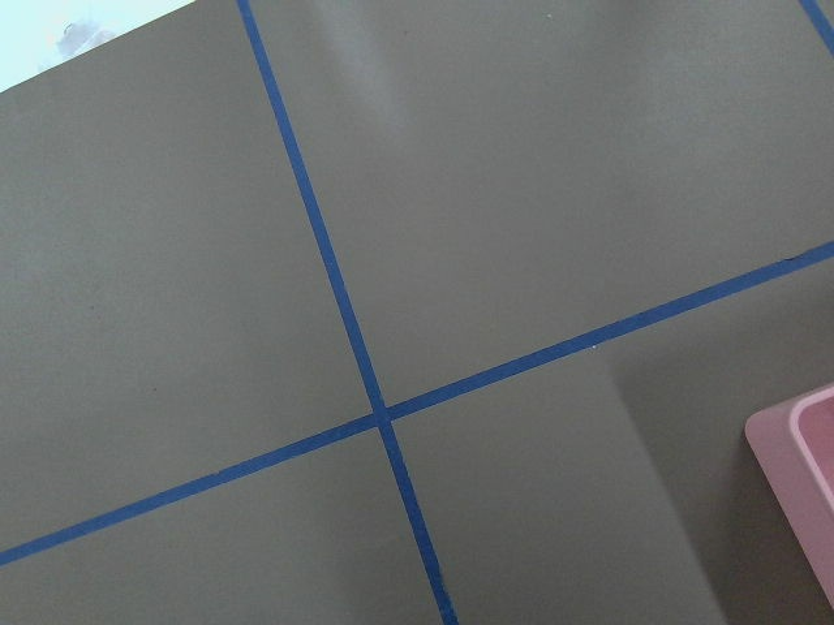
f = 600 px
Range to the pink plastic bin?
approximately 30.3 cm

